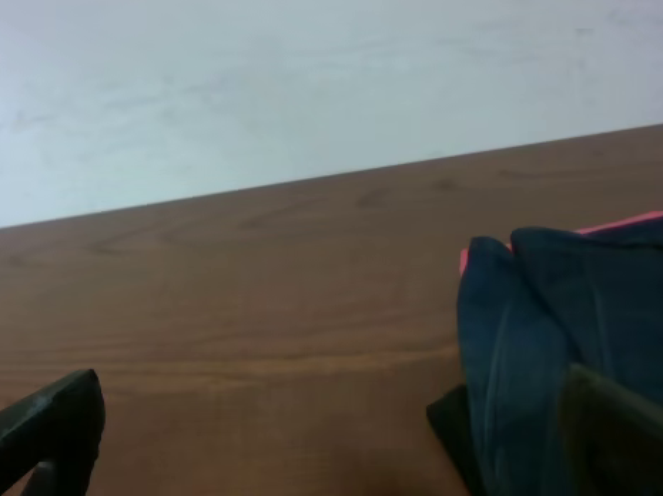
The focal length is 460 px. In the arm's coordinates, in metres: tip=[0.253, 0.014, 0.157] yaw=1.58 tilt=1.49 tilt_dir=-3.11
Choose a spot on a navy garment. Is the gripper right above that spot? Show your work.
Navy garment: pixel (645, 301)
Spot straight below the gripper: below the picture
Offset right in the picture ≈ 0.178 m
Offset up in the picture ≈ 0.170 m
Picture right, in the arm's axes = (cos(yaw), sin(yaw)) = (cos(1.58), sin(1.58)) = (-0.009, 1.000)
Picture up, in the arm's axes = (-sin(yaw), cos(yaw)) = (-1.000, -0.009)
Move = offset right * picture right + offset up * picture up = 0.178 * (-0.009, 1.000) + 0.170 * (-1.000, -0.009) = (-0.172, 0.176) m
Goal = tip + move = (0.253, 0.014) + (-0.172, 0.176) = (0.081, 0.190) m
Distance to move = sqrt((-0.172)^2 + 0.176^2) = 0.246 m
Lined up (within 0.02 m)? 0.246 >= 0.02, so no
